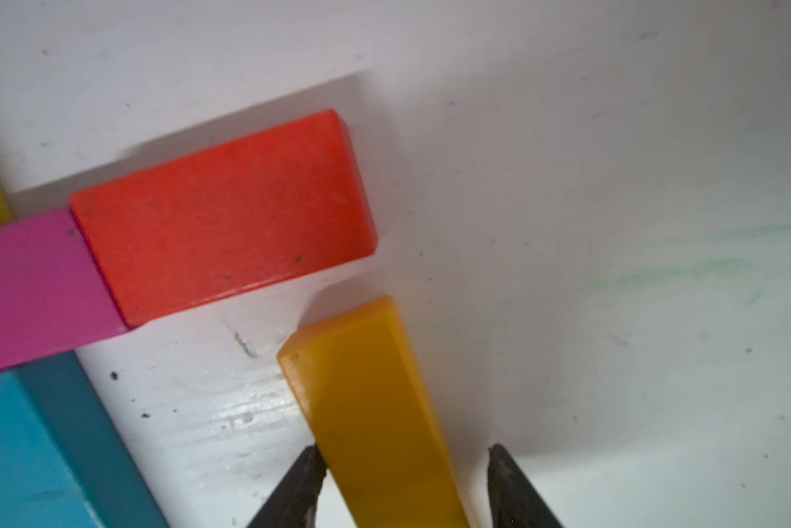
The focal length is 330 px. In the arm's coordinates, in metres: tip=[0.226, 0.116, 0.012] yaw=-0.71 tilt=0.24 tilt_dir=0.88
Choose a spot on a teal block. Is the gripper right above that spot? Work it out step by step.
Teal block: at (5, 468)
Where the gripper would land: (399, 464)
Gap right in the picture ≈ -0.099 m
Gap up in the picture ≈ 0.007 m
Picture right, in the arm's axes = (cos(yaw), sin(yaw)) = (cos(-0.71), sin(-0.71)) = (0.758, -0.652)
Picture up, in the arm's axes = (-sin(yaw), cos(yaw)) = (0.652, 0.758)
Move = gap right × picture right + gap up × picture up = -0.099 × (0.758, -0.652) + 0.007 × (0.652, 0.758) = (-0.070, 0.070) m
New position = tip + move = (0.226, 0.116) + (-0.070, 0.070) = (0.156, 0.186) m
Distance to move = √((-0.070)² + 0.070²) = 0.099 m
Lined up (within 0.02 m)? 0.099 ≥ 0.02, so no
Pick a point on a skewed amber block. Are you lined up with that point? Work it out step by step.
Skewed amber block: at (381, 441)
Where the gripper would land: (399, 464)
Gap right in the picture ≈ -0.004 m
Gap up in the picture ≈ 0.015 m
Picture right, in the arm's axes = (cos(yaw), sin(yaw)) = (cos(-0.71), sin(-0.71)) = (0.758, -0.652)
Picture up, in the arm's axes = (-sin(yaw), cos(yaw)) = (0.652, 0.758)
Move = gap right × picture right + gap up × picture up = -0.004 × (0.758, -0.652) + 0.015 × (0.652, 0.758) = (0.007, 0.014) m
New position = tip + move = (0.226, 0.116) + (0.007, 0.014) = (0.233, 0.130) m
Distance to move = √(0.007² + 0.014²) = 0.016 m
Lined up (within 0.02 m)? 0.016 < 0.02, so yes
